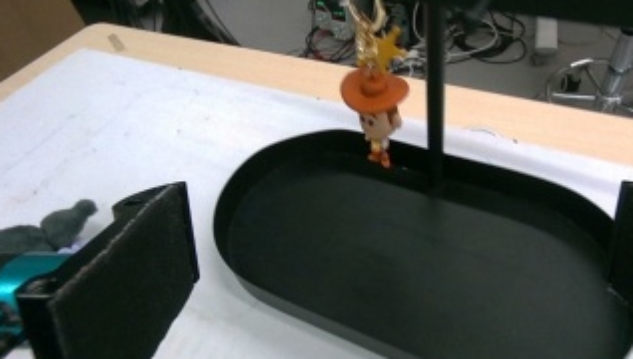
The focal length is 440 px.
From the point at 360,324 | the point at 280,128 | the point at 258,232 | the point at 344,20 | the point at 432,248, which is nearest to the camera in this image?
the point at 360,324

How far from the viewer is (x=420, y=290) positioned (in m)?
0.29

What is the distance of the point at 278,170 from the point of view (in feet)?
1.28

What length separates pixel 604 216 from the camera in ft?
0.89

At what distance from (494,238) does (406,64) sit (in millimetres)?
1290

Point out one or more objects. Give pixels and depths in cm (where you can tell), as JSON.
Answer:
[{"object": "cowboy keychain", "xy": [376, 100], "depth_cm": 24.4}, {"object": "stand", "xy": [436, 92], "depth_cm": 26.8}, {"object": "black oval tray", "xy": [370, 326]}]

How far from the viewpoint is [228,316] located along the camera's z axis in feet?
1.02

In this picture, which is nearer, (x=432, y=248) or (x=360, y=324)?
(x=360, y=324)

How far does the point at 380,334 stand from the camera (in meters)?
0.28

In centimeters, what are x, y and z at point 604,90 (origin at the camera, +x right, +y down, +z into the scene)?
(73.0, -22.6, 104.0)

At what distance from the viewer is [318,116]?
436 mm

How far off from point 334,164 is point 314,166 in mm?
18

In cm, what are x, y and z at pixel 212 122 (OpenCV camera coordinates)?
(-10.7, -5.9, 46.2)

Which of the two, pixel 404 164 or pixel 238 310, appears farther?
pixel 404 164

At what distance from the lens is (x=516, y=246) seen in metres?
0.30

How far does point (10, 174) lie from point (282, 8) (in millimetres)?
1714

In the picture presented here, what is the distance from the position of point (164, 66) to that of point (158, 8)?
168.5 centimetres

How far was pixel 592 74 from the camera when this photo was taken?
3.822 ft
